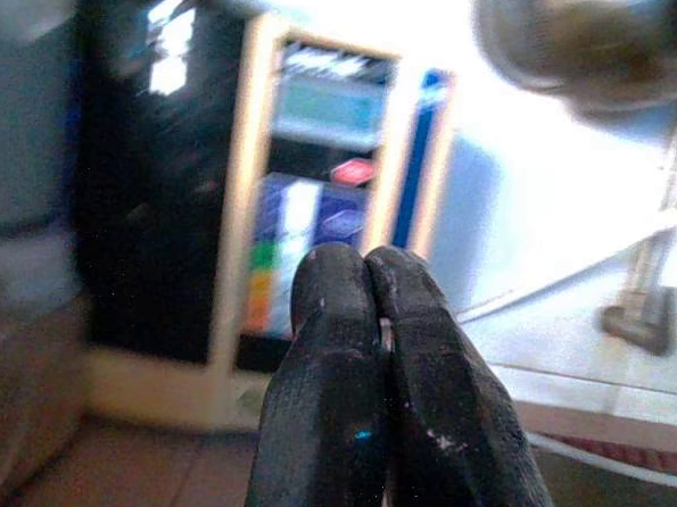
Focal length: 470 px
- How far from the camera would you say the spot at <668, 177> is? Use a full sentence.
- Seen from the camera, the spot at <668, 177> lies at a depth of 0.457 m.
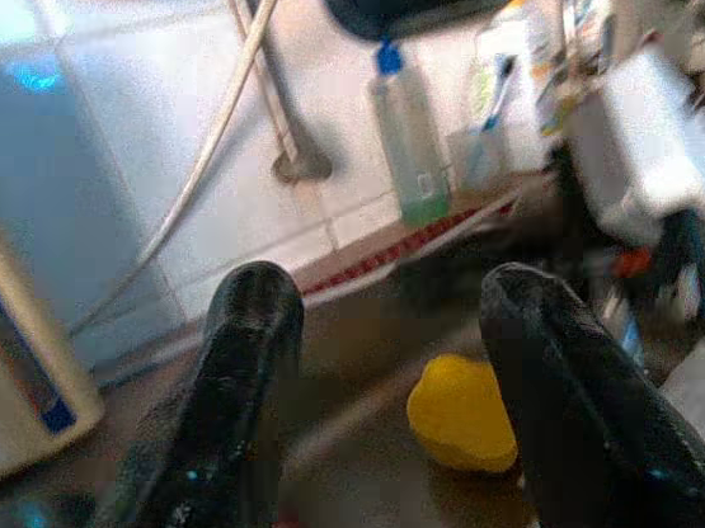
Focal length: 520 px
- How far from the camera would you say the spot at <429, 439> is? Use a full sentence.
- Seen from the camera, the spot at <429, 439> lies at a depth of 0.424 m.
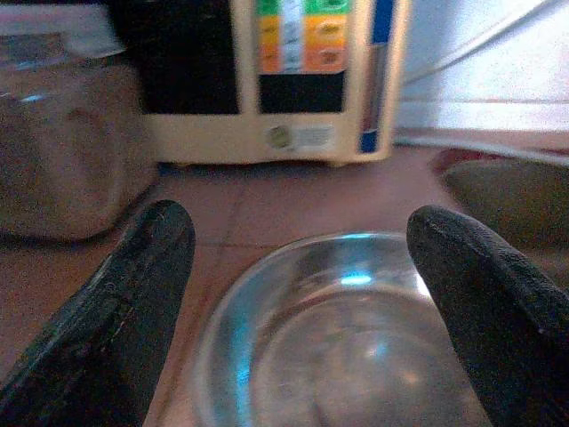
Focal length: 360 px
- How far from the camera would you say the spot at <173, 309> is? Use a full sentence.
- Seen from the camera, the spot at <173, 309> lies at a depth of 0.084 m.
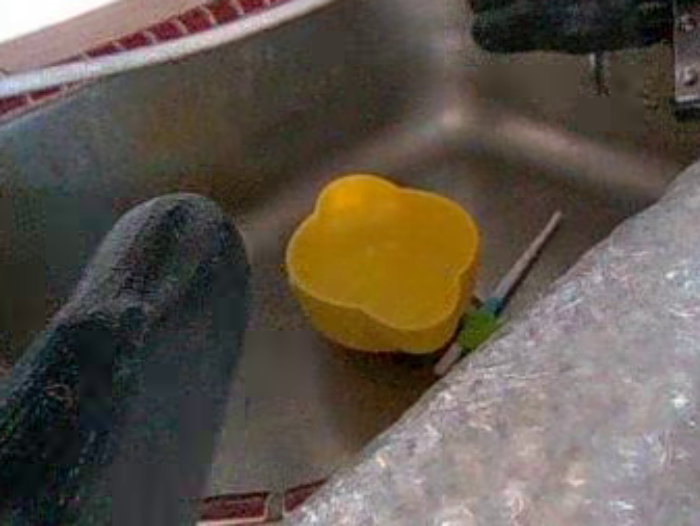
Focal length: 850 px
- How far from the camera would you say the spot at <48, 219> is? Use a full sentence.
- Seen from the camera, the spot at <48, 219> lies at a depth of 0.458 m.
